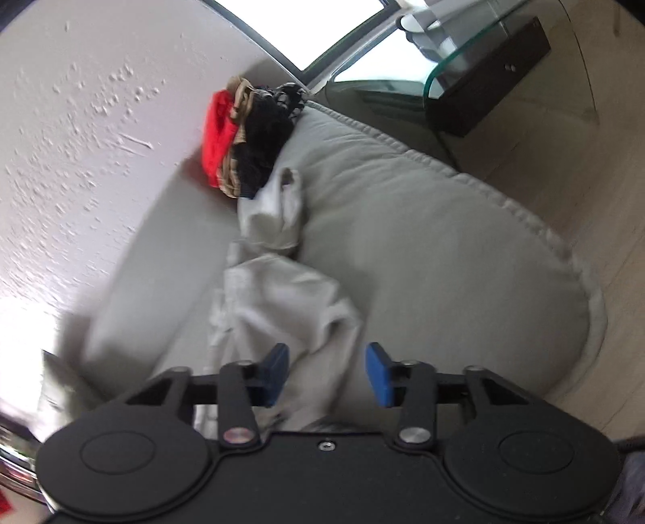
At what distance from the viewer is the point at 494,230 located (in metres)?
0.19

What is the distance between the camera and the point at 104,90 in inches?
20.61

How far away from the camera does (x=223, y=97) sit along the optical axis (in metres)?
0.49

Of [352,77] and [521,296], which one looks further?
[352,77]

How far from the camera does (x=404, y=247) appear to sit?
222mm

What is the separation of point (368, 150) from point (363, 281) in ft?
0.64

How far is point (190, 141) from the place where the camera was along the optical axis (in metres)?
0.71

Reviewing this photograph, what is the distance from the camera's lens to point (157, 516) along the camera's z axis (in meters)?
0.03

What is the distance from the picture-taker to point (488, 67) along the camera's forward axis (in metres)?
0.40

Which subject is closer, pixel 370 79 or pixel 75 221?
pixel 370 79

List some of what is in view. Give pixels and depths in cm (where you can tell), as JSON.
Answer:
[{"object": "cushion", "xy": [444, 262], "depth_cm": 19.7}, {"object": "pale wood-look floor", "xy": [585, 169]}]

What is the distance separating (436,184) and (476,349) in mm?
150

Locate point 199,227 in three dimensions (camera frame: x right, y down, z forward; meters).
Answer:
(-0.321, -0.136, 0.701)

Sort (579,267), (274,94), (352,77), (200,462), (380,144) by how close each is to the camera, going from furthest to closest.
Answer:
1. (352,77)
2. (274,94)
3. (380,144)
4. (579,267)
5. (200,462)

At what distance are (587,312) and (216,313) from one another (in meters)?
0.60

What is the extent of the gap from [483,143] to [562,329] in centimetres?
82.7

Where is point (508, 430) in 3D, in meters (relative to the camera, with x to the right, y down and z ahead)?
(0.041, 0.033, 0.053)

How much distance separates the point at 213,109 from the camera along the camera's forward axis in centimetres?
50.8
